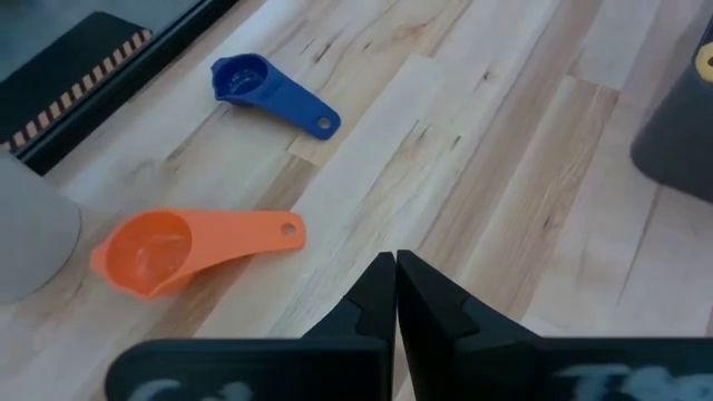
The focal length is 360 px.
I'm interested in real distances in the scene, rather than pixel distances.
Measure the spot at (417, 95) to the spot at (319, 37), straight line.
Close to 13.0 cm.
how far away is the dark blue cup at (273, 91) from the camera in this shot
Looks like 30.7 cm.
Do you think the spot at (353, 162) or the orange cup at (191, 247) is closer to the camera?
That's the orange cup at (191, 247).
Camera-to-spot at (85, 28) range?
That's 194.6 cm.
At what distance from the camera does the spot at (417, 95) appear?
I'd say 31.3 cm.
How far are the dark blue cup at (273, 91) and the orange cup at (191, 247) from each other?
roughly 14.8 cm
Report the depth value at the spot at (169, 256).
Looks like 25.8 cm.
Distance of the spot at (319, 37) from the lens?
About 36.7 cm.
